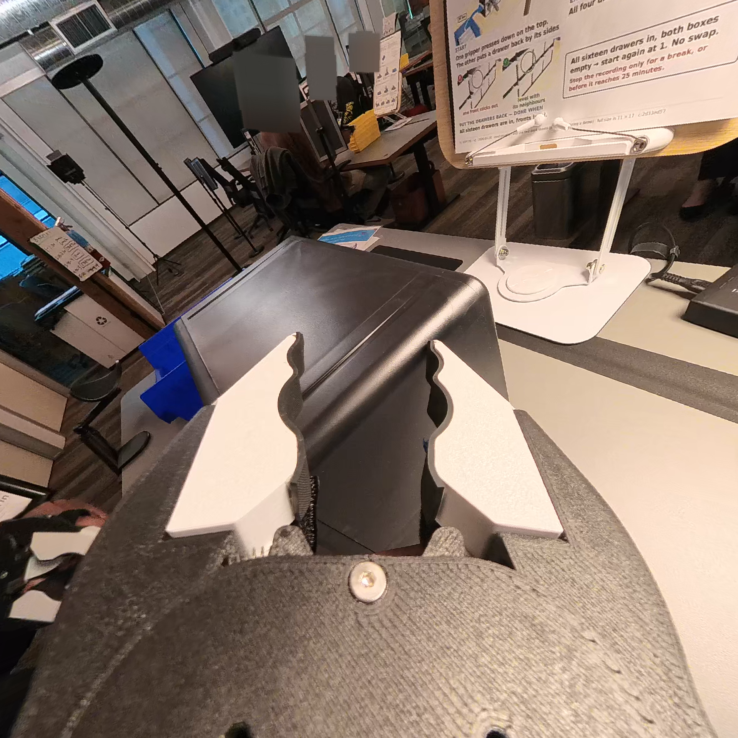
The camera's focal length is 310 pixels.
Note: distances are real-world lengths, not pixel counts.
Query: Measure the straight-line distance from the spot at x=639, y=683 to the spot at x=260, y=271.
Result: ~33.0cm
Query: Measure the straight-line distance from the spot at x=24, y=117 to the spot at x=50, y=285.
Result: ~297.8cm
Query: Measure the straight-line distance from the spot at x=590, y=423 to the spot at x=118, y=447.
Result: ~301.5cm
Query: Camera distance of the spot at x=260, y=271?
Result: Roughly 30.5cm from the viewpoint.
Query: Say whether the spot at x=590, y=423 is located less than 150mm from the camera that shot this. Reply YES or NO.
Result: NO.
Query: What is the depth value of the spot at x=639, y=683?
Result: It's 4.3cm away.
